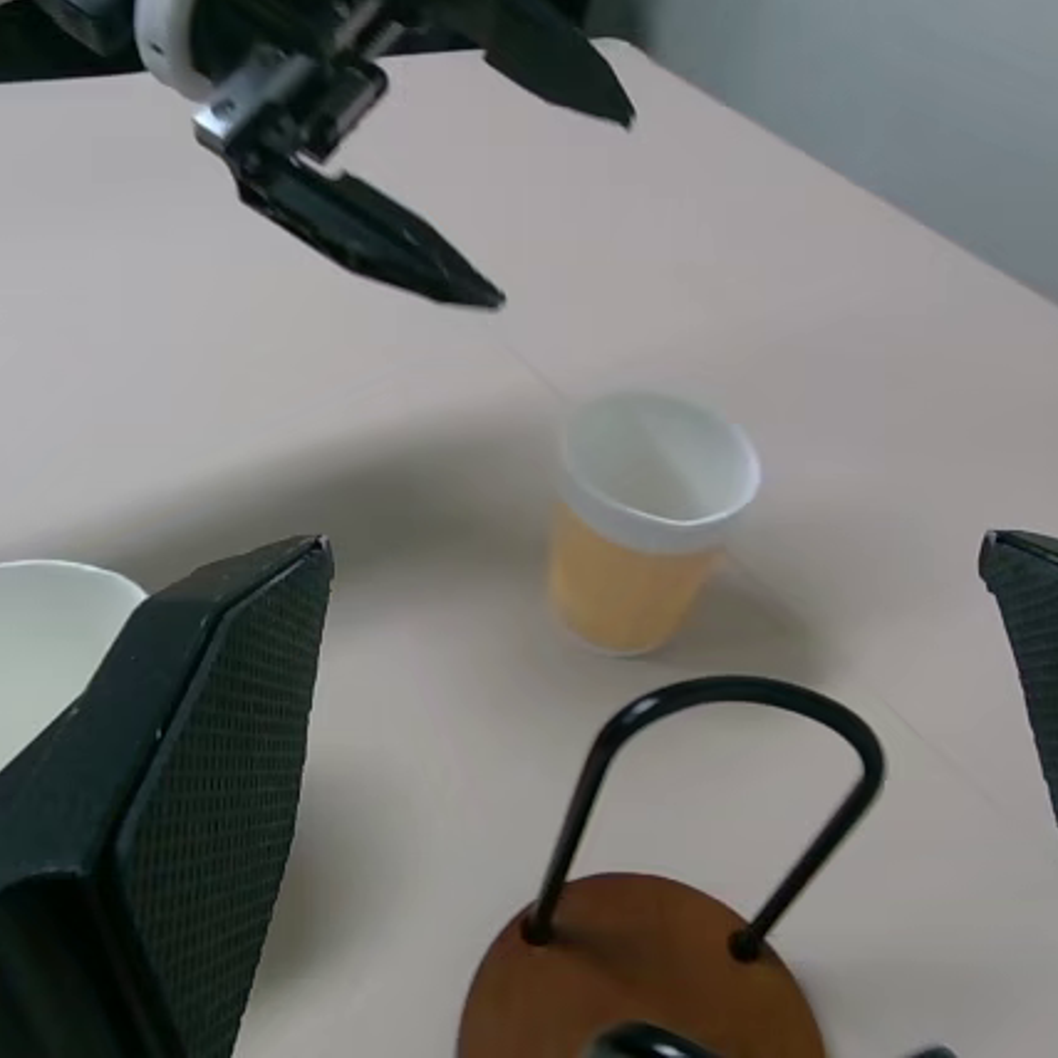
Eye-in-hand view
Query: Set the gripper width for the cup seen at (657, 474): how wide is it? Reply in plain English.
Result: That'd be about 63 millimetres.
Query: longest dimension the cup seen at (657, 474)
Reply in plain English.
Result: Approximately 97 millimetres.
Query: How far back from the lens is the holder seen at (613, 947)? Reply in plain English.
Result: Somewhere near 284 millimetres.
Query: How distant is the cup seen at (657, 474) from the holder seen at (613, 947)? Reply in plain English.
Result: Around 165 millimetres.
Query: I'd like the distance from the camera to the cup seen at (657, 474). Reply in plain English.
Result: Its depth is about 374 millimetres.
